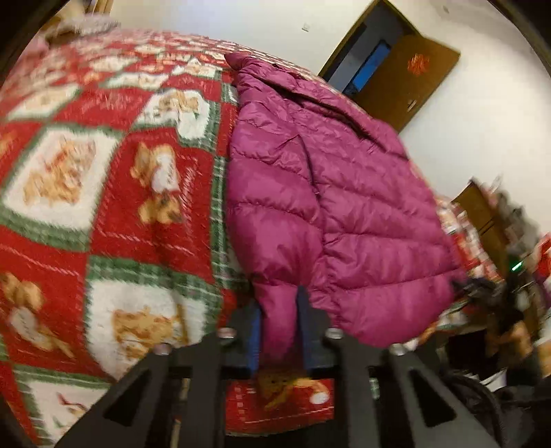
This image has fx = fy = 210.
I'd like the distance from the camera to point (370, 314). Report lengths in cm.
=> 14.9 cm
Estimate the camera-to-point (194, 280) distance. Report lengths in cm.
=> 11.3 cm
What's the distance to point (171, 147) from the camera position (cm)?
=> 13.8 cm
